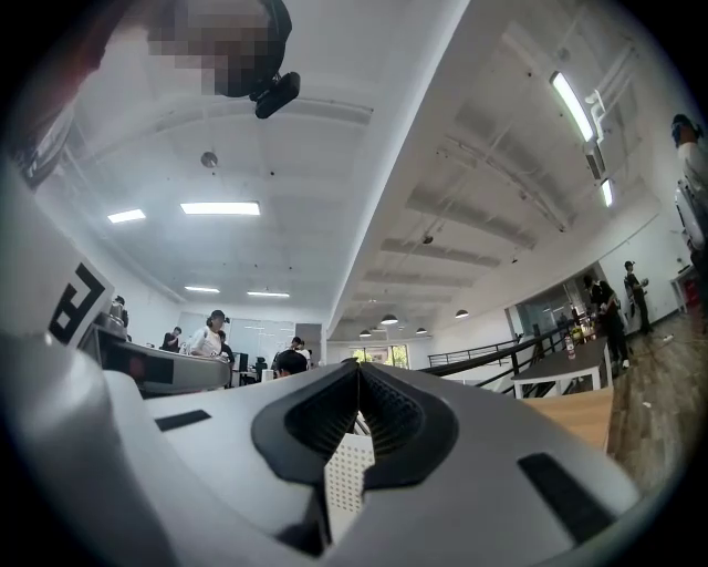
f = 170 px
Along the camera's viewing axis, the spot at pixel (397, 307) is 707 cm out.
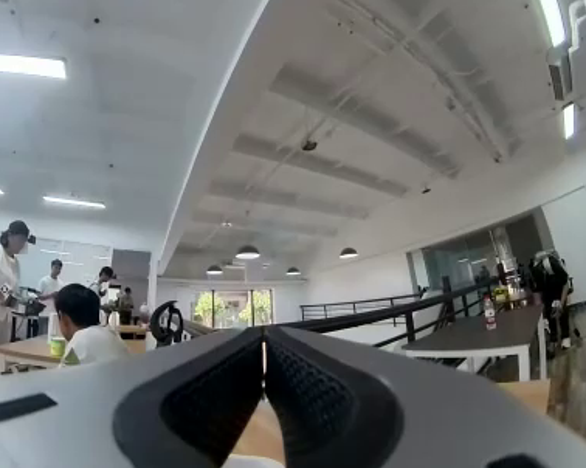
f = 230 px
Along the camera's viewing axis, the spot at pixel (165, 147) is 348 cm out.
